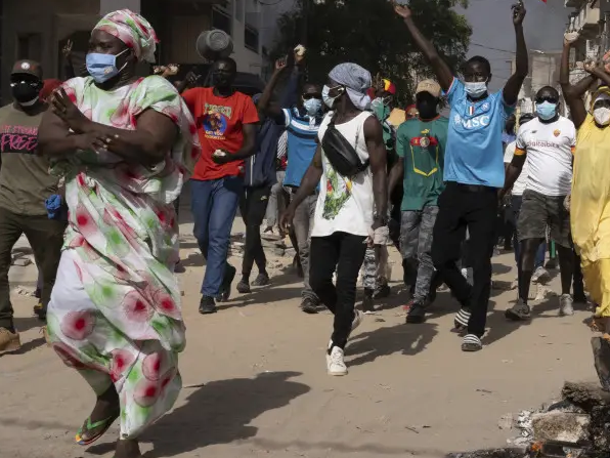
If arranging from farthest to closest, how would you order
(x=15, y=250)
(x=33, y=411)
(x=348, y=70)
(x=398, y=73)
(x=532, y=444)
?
(x=398, y=73), (x=15, y=250), (x=348, y=70), (x=33, y=411), (x=532, y=444)

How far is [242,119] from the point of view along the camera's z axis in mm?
8842

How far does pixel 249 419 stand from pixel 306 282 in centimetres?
457

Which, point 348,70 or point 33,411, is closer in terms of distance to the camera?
point 33,411

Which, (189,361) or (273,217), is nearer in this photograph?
(189,361)

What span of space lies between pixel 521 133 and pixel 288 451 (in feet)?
16.3

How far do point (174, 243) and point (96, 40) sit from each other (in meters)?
0.92

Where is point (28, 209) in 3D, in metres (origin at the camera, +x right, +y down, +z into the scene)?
(-1.63, -0.12, 7.22)

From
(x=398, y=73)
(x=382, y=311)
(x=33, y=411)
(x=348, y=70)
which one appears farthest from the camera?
(x=398, y=73)

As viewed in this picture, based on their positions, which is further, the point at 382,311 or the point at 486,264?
the point at 382,311

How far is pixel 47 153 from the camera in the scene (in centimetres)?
487

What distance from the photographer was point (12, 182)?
728 cm

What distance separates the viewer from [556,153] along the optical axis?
924 cm

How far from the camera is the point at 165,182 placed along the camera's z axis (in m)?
5.04

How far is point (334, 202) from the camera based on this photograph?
6.94 metres

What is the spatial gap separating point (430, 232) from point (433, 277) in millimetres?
346

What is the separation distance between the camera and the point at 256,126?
350 inches

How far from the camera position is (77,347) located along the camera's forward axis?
16.2 feet

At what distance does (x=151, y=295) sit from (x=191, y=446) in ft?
2.53

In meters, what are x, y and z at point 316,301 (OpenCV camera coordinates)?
(0.10, 0.56, 9.25)

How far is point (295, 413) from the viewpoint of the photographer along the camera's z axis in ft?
19.5

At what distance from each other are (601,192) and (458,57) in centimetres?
3556

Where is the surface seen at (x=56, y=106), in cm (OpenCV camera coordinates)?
(-97, -49, 474)
